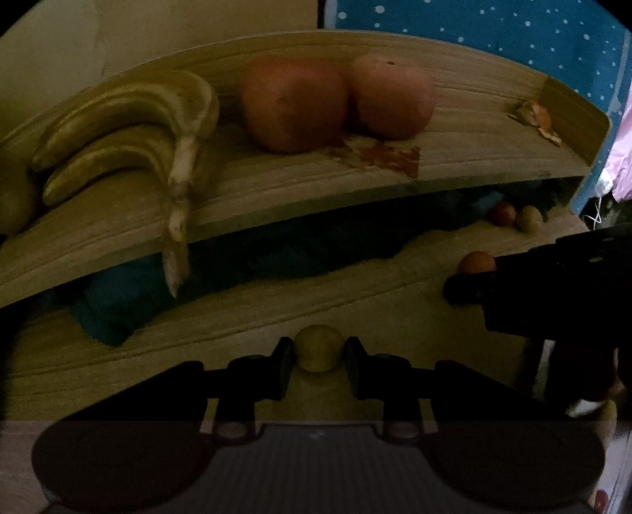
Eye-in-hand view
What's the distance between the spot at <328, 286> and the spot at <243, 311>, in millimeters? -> 60 millimeters
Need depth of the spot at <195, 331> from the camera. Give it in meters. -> 0.178 meters
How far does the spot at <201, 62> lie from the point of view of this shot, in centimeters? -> 14.7 centimeters
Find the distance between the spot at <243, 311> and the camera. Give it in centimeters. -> 18.7 centimeters
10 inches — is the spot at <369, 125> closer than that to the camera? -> Yes
